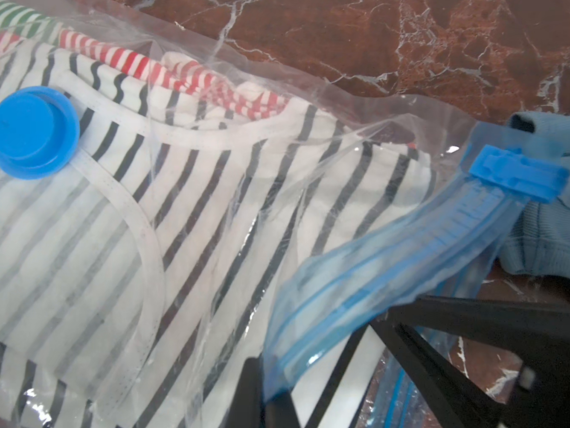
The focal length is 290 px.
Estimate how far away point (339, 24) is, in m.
0.25
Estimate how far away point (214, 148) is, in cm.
19.2
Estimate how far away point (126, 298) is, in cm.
16.8
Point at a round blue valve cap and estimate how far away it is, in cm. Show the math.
Position in the image: (32, 132)
Endpoints: (32, 87), (35, 179)
Size in pixels = sqrt((35 - 32)^2 + (179 - 87)^2) = 92 px
Actual size ≈ 5.4 cm
Depth = focal length * actual size / size in pixels = 290 * 5.4 / 92 = 17.0 cm
